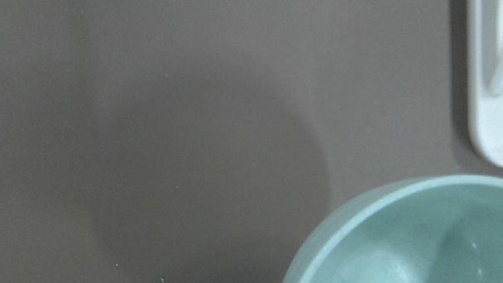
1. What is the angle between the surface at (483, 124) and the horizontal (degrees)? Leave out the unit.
3
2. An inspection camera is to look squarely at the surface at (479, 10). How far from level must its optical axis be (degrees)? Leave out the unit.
56
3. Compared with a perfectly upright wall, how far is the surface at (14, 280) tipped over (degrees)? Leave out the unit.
90
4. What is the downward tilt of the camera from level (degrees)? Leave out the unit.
75
